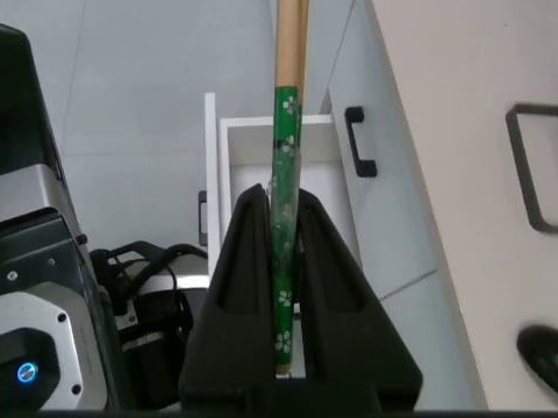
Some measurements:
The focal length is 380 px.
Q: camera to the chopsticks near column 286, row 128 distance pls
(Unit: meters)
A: 0.092m, roughly.
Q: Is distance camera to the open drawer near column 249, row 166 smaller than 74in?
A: yes
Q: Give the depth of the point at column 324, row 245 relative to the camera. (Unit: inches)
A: I'd say 4.0in.
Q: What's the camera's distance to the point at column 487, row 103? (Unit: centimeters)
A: About 34.5cm.
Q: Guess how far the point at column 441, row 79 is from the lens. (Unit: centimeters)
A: Depth: 35.3cm.
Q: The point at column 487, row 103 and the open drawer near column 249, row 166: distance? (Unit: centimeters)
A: Around 50.4cm.
